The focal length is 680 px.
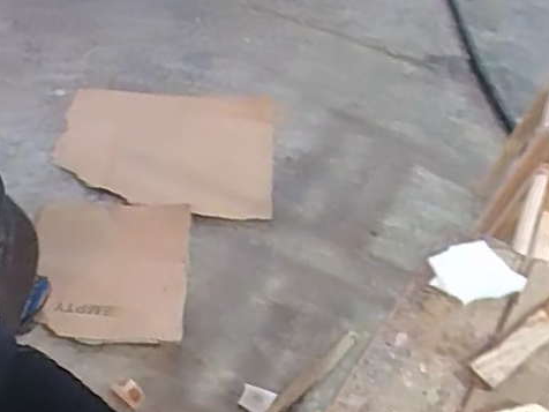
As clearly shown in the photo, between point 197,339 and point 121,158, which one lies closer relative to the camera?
point 197,339

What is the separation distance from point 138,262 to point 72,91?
2.880 feet

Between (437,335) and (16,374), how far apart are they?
467 millimetres

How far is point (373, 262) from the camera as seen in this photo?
192.3cm

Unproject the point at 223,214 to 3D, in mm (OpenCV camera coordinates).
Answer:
(-149, 24, 1954)

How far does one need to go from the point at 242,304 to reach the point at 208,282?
0.11 m

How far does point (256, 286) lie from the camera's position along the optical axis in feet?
5.91

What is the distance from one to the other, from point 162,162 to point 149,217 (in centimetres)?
21.9

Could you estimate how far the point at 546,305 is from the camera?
77.5 centimetres

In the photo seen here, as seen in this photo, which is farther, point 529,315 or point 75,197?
point 75,197

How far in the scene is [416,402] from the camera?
0.68 meters

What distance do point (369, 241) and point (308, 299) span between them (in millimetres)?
304

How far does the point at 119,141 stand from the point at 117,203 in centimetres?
26.6

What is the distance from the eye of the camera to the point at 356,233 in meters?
2.00

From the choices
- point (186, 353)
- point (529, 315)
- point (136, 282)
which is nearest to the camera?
point (529, 315)

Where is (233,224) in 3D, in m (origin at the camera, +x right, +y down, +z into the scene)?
(-0.117, 0.053, 1.921)

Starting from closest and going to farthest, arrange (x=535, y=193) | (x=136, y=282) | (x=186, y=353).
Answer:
1. (x=535, y=193)
2. (x=186, y=353)
3. (x=136, y=282)

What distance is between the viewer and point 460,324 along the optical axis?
74.0cm

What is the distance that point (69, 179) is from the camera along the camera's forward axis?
2.02m

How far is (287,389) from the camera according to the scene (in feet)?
5.25

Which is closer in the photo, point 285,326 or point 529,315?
point 529,315

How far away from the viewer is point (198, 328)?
1.70m

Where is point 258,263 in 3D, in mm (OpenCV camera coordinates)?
(-44, 158, 1853)
